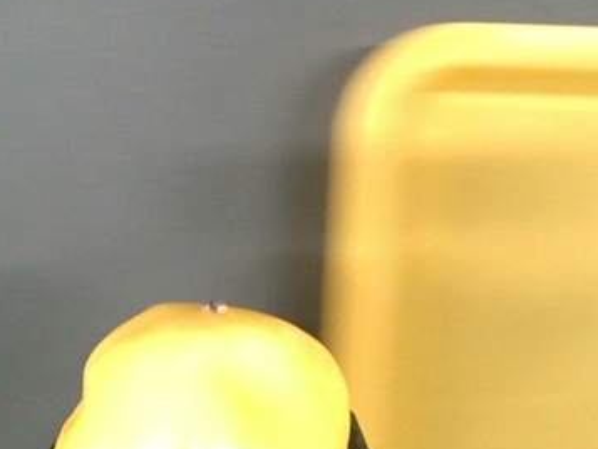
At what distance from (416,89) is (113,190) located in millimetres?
117

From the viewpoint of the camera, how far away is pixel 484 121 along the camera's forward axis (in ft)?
0.80

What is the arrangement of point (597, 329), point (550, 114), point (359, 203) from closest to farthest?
point (359, 203) → point (550, 114) → point (597, 329)

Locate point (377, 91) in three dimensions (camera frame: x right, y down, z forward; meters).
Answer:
(0.026, -0.045, 0.220)

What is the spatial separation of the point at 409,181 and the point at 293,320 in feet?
0.23

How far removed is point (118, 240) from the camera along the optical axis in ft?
0.80

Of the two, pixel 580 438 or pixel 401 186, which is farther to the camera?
pixel 580 438

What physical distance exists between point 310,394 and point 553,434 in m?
0.20

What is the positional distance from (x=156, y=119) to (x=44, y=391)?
119 millimetres

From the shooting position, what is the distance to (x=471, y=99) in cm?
24.2

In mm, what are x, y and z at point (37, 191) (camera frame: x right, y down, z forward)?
(-98, -12, 237)

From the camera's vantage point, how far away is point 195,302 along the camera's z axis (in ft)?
0.83

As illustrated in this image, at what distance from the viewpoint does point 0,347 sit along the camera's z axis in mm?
250

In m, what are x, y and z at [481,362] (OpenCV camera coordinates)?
(0.073, 0.055, 0.265)

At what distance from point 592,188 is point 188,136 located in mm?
155

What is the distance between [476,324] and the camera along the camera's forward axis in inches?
10.27

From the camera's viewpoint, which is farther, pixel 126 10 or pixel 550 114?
pixel 550 114

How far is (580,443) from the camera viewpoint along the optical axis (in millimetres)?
281

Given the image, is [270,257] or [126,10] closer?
[126,10]

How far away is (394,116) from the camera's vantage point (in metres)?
0.23

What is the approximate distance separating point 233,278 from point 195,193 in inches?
1.45

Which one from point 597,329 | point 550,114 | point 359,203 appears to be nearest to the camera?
point 359,203

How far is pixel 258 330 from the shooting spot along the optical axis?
0.398ft
